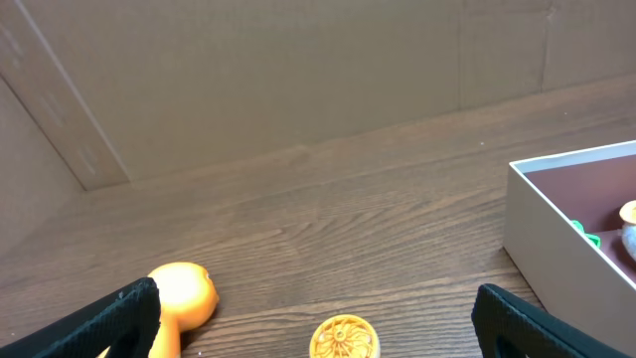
Could you estimate how far the yellow disc near (x=345, y=336) is from the camera? Roughly is fine.
24 cm.
Do we move right or left to line up with the yellow disc near (x=345, y=336)?
Right.
How far away from the fingertips is the orange toy near (x=189, y=297)? Roughly is fine.
23 cm.
